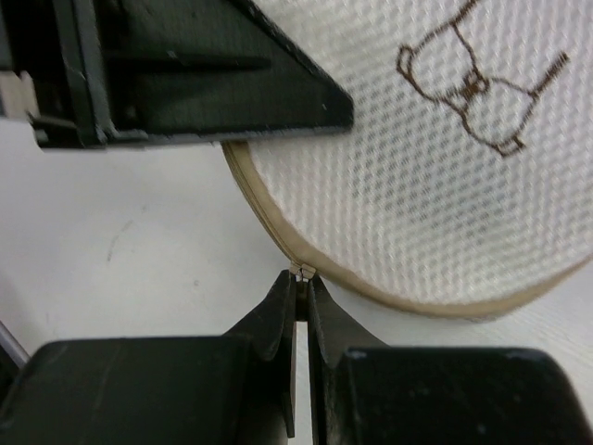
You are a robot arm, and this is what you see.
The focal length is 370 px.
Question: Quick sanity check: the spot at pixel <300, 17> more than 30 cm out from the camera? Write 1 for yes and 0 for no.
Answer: 0

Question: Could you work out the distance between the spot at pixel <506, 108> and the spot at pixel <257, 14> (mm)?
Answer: 89 mm or so.

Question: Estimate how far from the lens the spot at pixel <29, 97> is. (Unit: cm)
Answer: Approximately 8.6 cm.

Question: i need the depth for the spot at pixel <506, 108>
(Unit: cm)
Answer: 12.4 cm, roughly.

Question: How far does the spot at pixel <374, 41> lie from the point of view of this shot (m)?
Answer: I'd say 0.123 m.

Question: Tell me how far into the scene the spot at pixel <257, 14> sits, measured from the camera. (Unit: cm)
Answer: Around 11.4 cm.

